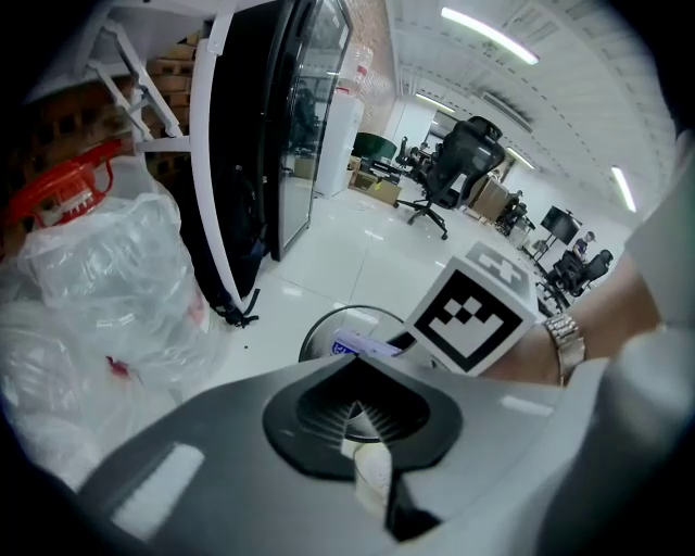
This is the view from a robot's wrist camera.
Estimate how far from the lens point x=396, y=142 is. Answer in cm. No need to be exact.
410 cm.
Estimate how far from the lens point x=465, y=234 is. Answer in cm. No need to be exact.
200 cm.
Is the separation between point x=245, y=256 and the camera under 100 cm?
Yes.
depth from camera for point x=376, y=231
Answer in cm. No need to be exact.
115 cm.
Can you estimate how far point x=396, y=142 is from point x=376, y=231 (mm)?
4904 mm.
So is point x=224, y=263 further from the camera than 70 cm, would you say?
No.
